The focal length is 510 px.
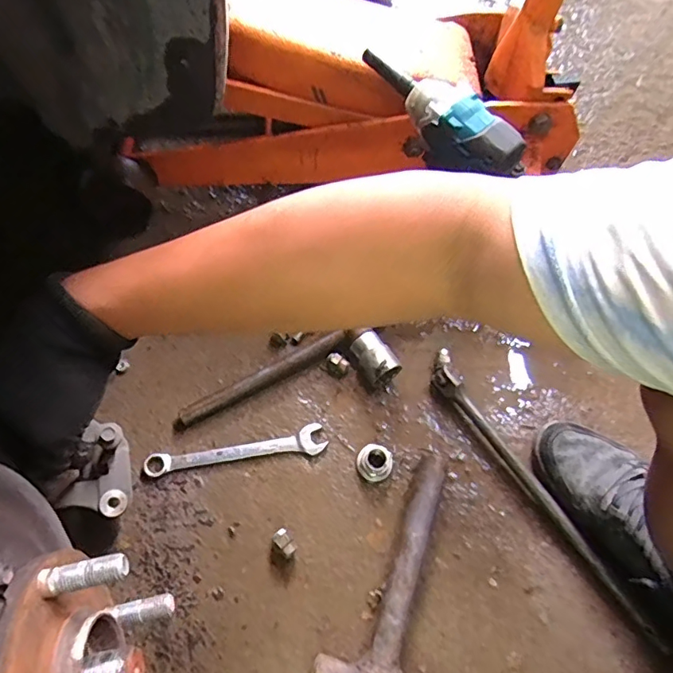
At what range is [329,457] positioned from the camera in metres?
0.584

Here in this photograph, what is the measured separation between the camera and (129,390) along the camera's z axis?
60.9cm

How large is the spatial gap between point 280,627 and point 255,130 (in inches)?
24.71

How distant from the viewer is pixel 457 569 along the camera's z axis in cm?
54.2

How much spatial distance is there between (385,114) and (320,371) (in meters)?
0.322

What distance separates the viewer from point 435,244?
25.5 centimetres

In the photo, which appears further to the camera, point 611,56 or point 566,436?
point 611,56

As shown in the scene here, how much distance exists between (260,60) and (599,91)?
58.8 centimetres

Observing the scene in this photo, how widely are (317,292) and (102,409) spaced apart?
427 mm

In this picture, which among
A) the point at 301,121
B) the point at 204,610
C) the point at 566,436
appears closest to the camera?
the point at 204,610

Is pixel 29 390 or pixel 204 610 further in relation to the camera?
pixel 204 610

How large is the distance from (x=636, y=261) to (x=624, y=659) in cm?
51.0

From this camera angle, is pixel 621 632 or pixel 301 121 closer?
pixel 621 632

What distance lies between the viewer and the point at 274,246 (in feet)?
0.884

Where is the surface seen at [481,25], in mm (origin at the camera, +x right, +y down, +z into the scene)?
(194, -415, 676)

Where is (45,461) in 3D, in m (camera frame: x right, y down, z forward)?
(-0.176, 0.076, 0.306)

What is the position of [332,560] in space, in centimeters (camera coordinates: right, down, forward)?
(-0.4, 24.0, 54.3)

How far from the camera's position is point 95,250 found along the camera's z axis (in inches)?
27.71

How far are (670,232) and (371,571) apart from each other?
1.520ft

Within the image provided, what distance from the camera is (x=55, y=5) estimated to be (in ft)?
0.898

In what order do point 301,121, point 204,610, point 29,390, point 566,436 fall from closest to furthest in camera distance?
point 29,390 → point 204,610 → point 566,436 → point 301,121

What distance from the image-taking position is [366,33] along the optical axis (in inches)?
24.93

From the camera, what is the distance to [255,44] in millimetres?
560
